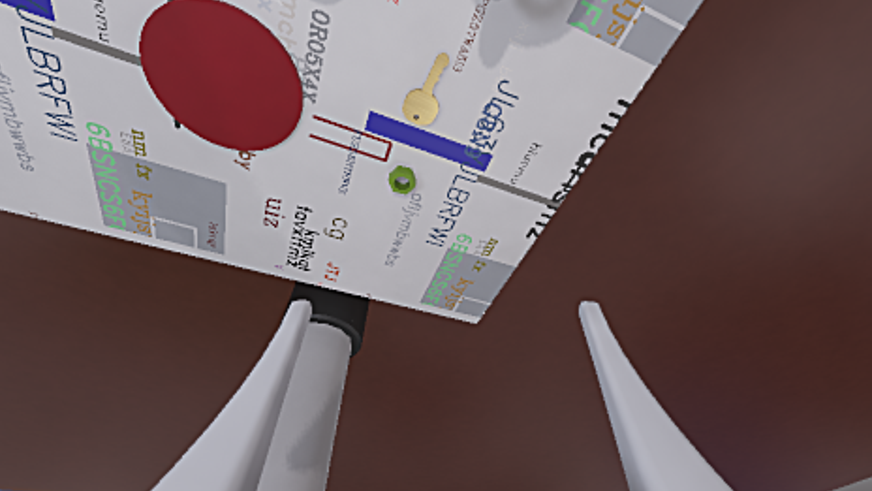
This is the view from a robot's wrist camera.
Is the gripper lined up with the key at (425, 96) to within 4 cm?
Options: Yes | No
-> Yes
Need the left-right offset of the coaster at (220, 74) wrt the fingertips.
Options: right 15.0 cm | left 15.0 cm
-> left 15.0 cm
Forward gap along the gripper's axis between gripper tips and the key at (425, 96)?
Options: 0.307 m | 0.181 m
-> 0.181 m
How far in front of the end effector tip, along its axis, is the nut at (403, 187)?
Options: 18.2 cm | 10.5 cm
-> 18.2 cm
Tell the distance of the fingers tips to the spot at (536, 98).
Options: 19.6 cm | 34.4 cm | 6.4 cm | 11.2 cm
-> 19.6 cm
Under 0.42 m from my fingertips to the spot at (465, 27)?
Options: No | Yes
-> Yes
